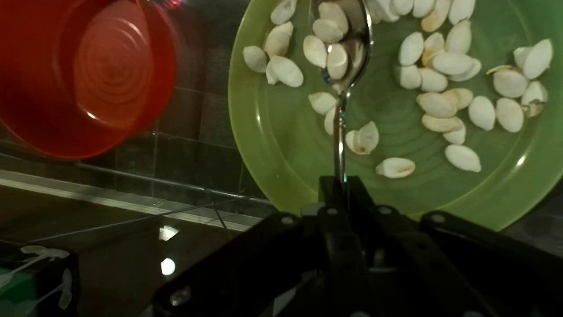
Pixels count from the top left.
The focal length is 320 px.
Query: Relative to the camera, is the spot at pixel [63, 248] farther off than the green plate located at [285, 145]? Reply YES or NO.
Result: YES.
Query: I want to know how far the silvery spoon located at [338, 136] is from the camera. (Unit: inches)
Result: Approximately 6.6 inches.
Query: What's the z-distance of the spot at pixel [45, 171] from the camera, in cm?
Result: Approximately 120.5 centimetres.
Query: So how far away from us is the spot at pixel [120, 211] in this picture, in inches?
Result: It's 41.0 inches away.
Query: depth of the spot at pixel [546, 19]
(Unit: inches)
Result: It's roughly 6.5 inches from the lens.
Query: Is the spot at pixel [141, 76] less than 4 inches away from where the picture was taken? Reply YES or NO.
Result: NO.
